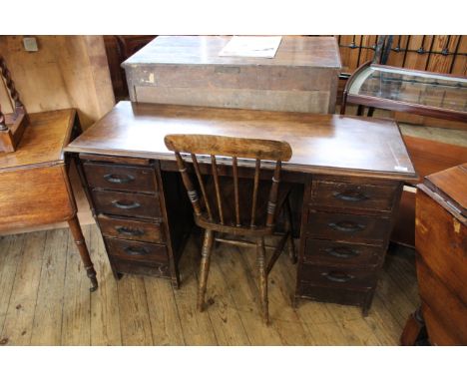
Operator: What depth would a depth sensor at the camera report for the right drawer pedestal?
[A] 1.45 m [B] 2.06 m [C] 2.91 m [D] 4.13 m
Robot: [B] 2.06 m
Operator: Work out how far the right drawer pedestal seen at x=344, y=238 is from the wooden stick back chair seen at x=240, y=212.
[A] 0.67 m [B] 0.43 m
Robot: [B] 0.43 m
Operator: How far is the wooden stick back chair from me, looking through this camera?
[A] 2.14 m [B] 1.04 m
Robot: [A] 2.14 m
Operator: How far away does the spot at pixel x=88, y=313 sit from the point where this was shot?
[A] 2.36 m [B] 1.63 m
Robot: [A] 2.36 m
